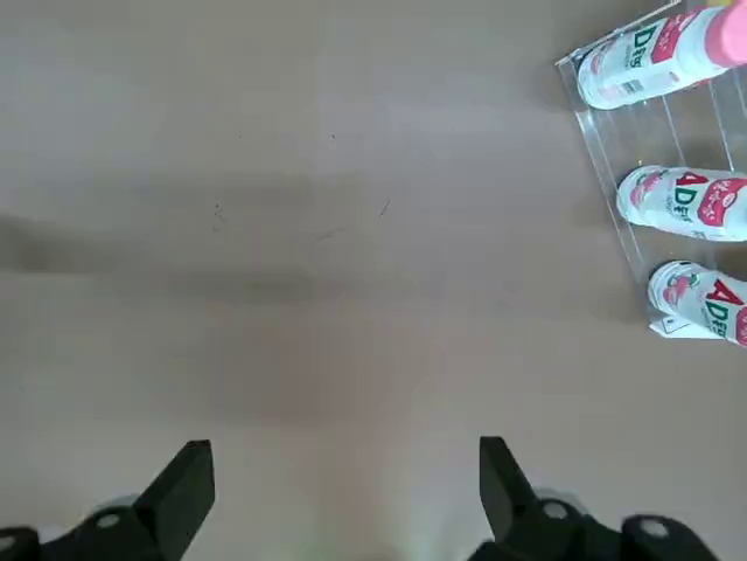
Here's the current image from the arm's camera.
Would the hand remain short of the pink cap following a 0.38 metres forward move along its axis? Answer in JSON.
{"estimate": false}
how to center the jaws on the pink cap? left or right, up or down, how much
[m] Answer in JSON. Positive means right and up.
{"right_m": 0.241, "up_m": 0.204}
